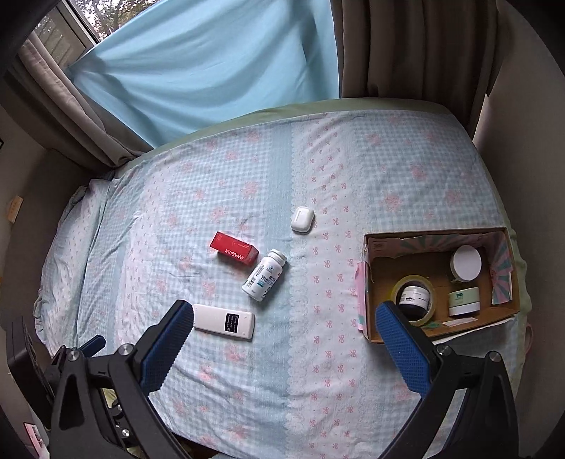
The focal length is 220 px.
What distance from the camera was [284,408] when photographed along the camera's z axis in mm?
344

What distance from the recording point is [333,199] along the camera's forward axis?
19.06 inches

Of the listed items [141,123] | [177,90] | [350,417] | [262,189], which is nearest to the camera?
[350,417]

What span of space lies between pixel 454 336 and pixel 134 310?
30.87 inches

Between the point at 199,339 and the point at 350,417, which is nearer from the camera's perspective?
the point at 350,417

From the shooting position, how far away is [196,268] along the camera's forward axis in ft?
1.70

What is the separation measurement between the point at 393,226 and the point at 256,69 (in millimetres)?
819

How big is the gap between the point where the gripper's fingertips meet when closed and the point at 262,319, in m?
0.33

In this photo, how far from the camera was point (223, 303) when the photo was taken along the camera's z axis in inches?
18.45

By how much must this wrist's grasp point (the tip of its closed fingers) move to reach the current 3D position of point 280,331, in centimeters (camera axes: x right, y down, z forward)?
(-0.7, 14.7, 28.5)

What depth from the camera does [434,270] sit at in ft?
1.19

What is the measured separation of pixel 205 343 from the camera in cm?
43.9

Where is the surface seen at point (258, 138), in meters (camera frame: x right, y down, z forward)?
(-0.078, -0.322, 0.623)

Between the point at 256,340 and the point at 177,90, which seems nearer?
the point at 256,340

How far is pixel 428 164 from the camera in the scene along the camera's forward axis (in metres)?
0.44

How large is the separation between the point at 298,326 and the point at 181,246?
379 millimetres

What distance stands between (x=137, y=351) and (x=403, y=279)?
1.295 feet

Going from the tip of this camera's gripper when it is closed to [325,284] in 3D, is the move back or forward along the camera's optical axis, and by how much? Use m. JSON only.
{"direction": "forward", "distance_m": 0.296}

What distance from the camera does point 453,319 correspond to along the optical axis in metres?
0.29

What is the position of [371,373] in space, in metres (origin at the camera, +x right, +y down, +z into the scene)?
(0.168, 0.252, 0.332)

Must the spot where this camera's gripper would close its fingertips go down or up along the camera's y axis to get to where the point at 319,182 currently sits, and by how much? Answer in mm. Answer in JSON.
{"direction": "up", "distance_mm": 182}

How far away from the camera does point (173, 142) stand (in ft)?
2.53

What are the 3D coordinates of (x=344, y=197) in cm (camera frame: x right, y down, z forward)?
(14.0, -10.1, 47.9)

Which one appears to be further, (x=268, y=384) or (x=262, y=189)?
(x=262, y=189)

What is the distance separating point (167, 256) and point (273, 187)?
1.178ft

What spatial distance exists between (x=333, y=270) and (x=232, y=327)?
24.1 centimetres

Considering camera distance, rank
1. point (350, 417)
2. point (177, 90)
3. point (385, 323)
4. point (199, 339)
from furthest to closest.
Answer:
point (177, 90)
point (199, 339)
point (350, 417)
point (385, 323)
